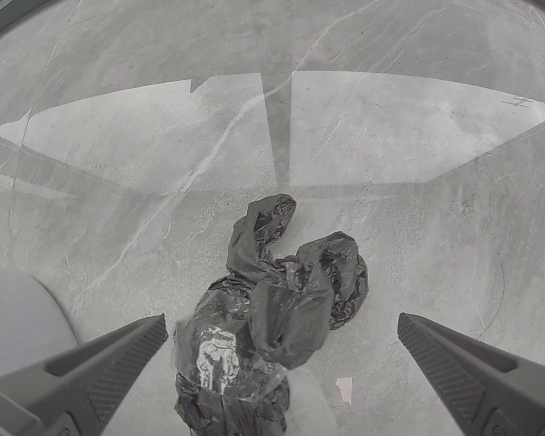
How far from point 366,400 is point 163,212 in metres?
0.218

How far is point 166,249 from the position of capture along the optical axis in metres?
0.177

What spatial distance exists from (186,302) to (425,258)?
0.609 ft

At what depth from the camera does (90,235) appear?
0.181 m

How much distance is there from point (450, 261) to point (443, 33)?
24.9cm

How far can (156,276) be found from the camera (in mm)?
175

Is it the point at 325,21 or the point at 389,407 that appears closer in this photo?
the point at 389,407

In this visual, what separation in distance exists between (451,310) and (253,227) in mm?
171

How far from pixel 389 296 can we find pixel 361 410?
0.312 ft

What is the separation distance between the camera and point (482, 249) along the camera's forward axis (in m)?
0.163

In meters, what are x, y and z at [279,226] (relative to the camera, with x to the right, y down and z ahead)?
(0.004, 0.005, 0.154)

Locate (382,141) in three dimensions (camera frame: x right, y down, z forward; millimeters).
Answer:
(90, -62, 179)

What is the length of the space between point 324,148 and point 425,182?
0.088 meters

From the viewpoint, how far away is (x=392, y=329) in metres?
0.162

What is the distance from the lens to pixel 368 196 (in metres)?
0.174

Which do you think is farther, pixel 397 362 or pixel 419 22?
pixel 419 22

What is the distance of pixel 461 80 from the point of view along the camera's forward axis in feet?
0.594

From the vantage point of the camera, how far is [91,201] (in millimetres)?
185

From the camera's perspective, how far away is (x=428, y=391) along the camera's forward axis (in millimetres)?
152

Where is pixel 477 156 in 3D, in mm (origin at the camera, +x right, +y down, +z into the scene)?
(188, -53, 172)

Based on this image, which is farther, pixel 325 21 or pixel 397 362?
pixel 325 21
